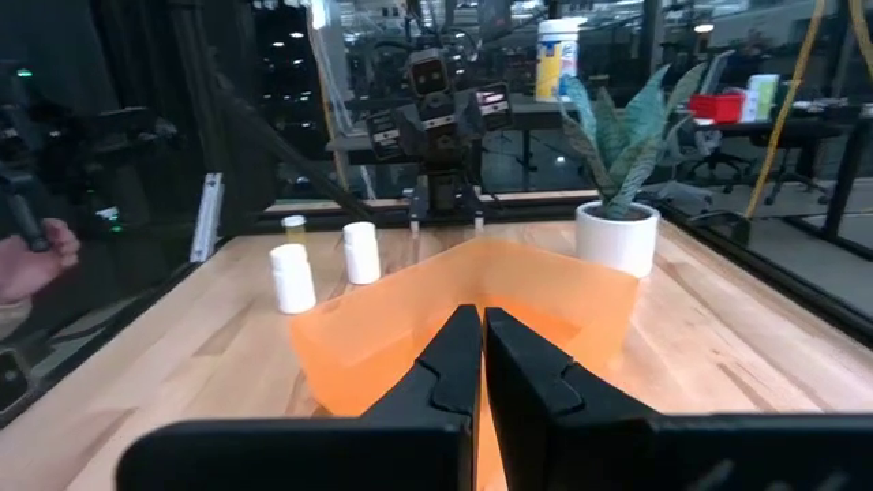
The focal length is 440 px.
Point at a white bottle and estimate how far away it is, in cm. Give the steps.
Position in the image: (359, 232)
Endpoints: (345, 255), (378, 250)
Size in pixels = sqrt((378 - 345)**2 + (255 - 250)**2) = 33 px
True size ~ 4.1 cm
Depth = focal length * true size / size in pixels = 440 * 4.1 / 33 = 54.7 cm
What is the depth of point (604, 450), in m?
0.043
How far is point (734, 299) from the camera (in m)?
0.470
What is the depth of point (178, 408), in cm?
35.0
